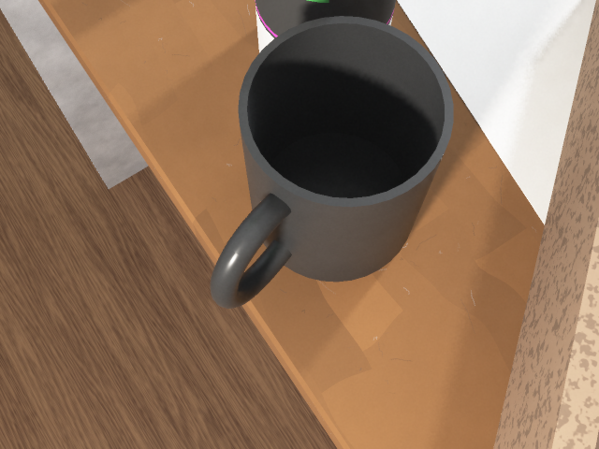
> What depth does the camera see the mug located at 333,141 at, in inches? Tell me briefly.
Maybe 13.3 in.
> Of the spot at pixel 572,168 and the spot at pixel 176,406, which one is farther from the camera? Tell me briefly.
It would be the spot at pixel 176,406.
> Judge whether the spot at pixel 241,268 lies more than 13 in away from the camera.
no
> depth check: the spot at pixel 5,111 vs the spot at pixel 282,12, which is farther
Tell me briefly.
I think the spot at pixel 5,111.
